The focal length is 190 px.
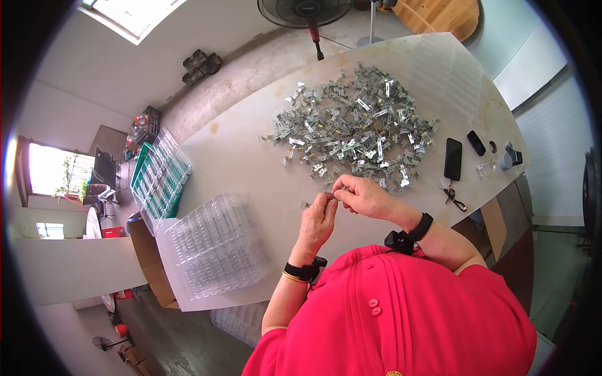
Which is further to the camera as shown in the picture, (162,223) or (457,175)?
(162,223)

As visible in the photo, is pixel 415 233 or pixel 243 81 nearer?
pixel 415 233

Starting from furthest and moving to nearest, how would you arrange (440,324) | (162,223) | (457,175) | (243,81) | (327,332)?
(243,81) > (162,223) > (457,175) > (327,332) > (440,324)

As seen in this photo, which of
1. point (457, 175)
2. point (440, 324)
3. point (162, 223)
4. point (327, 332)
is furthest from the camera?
point (162, 223)

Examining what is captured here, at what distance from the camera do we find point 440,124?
604 millimetres

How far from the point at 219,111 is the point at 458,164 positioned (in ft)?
6.790

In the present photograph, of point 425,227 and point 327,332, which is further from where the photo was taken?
point 425,227

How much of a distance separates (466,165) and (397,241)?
1.834 ft

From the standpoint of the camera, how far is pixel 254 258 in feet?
2.082

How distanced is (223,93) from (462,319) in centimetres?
234.8

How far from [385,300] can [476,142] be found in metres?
0.798

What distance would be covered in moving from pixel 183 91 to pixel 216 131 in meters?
2.055

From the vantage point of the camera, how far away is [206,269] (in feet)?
2.200

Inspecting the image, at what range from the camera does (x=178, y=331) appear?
1707mm

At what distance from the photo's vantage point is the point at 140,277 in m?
1.295

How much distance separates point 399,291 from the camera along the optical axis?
0.196 m

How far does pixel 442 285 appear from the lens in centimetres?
17.2

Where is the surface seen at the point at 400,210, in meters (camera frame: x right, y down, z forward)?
(0.171, 0.027, 0.314)

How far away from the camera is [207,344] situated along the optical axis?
160.4 cm

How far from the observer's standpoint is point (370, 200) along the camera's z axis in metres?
0.342

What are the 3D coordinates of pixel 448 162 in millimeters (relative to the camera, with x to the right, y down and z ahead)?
(565, -129, 594)

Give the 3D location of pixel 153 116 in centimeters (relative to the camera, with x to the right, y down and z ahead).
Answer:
(-214.1, -112.4, 195.0)

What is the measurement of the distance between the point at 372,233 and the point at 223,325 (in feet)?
3.509
